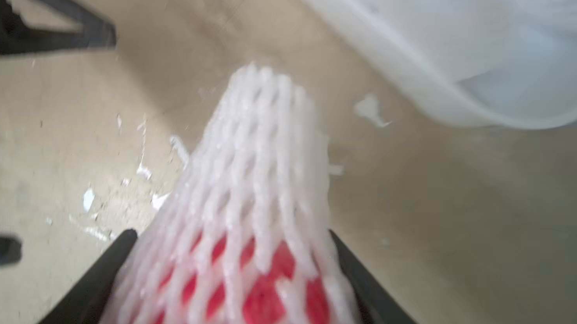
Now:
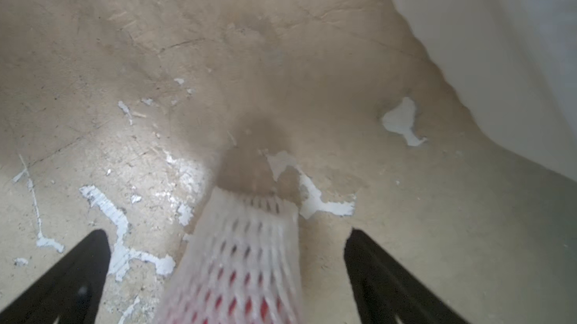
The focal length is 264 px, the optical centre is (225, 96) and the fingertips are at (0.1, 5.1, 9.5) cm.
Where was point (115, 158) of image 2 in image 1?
[191, 120]
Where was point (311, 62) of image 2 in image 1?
[304, 70]
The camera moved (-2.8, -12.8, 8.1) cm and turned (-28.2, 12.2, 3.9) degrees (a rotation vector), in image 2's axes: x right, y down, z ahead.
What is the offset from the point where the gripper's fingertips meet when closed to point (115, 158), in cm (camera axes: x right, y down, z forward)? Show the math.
Match in image 1: (191, 120)
Lens distortion: small
With the camera's turn undone = (191, 120) rotated by (28.2, -12.2, -3.9) degrees = (122, -14)
Disparity in y = -14 - 158 = -172 px
Pixels from centre = -14 - 96 = -110 px
Depth = (focal length × move down - pixels from centre × move ahead) / disparity = (264 × (-12.8) - (-110) × 8.1) / (-172) = (-3379.2 - (-891)) / (-172) = -2488.2 / (-172) = 14.5 cm
Right of the camera ≈ -6.0 cm
Down from the camera ≈ 3.2 cm
Offset = (right, down, depth) - fingertips = (-6.0, 3.2, 14.5) - (0.1, 5.1, 9.5) = (-6.1, -1.9, 5.0) cm
Is that point where the fingertips would close? no
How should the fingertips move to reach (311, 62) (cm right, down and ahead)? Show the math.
Match in image 1: (304, 70)
Lens distortion: small
With the camera's turn undone = (304, 70) rotated by (28.2, -12.2, -3.9) degrees = (247, -81)
Disparity in y = -81 - 62 = -143 px
Pixels from centre = -81 - 96 = -177 px
Depth = (focal length × move down - pixels from centre × move ahead) / disparity = (264 × (-12.8) - (-177) × 8.1) / (-143) = (-3379.2 - (-1433.7)) / (-143) = -1945.5 / (-143) = 13.6 cm
Right of the camera ≈ 4.4 cm
Down from the camera ≈ -1.6 cm
Offset = (right, down, depth) - fingertips = (4.4, -1.6, 13.6) - (0.1, 5.1, 9.5) = (4.3, -6.7, 4.1) cm
Is that point where the fingertips would close? no
